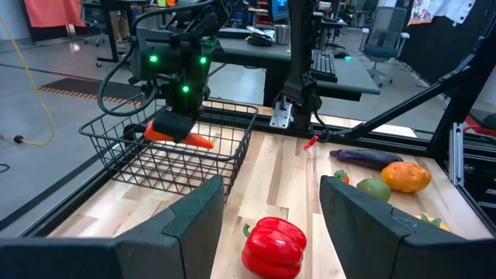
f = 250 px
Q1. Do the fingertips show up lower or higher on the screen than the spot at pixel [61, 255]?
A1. The fingertips are higher in the photo.

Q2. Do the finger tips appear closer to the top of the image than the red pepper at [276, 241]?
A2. Yes.

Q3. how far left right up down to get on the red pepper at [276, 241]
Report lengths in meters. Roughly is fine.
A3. Needs 0.02 meters to the right and 0.18 meters down to point at the red pepper at [276, 241].

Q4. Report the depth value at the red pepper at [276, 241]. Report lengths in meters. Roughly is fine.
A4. Looks like 0.32 meters.

